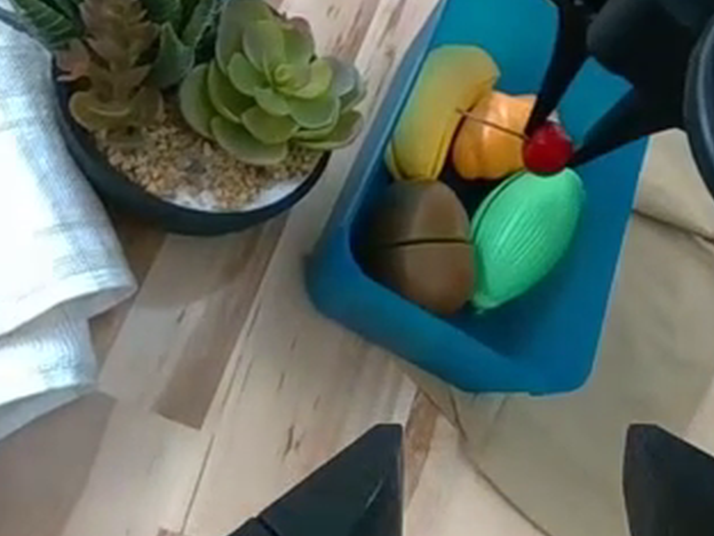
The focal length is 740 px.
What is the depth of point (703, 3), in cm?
21.4
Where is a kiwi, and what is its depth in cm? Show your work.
Pixel: (426, 248)
Endpoints: (367, 248), (470, 248)
Size in the image = 470 - 367 = 103 px
Physical size ≈ 4.6 cm
Distance = focal length · physical size / size in the image = 740 · 4.6 / 103 = 33.0 cm
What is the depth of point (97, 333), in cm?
29.2
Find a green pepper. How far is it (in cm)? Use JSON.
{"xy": [522, 239], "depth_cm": 36.3}
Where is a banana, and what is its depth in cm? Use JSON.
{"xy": [438, 99], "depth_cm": 36.4}
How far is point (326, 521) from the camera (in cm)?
7.3
